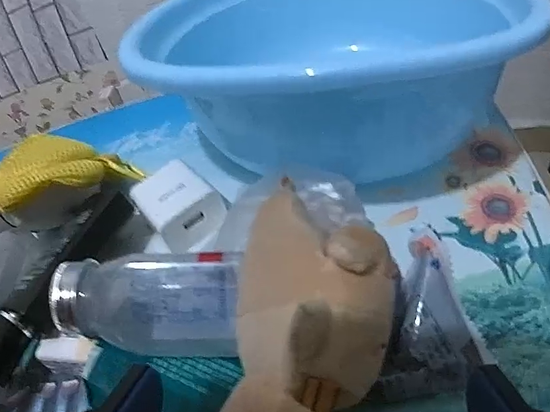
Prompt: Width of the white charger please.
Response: 0.036 m.

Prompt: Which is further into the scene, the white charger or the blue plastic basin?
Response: The white charger.

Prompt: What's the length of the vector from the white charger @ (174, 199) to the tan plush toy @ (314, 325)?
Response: 0.130 m.

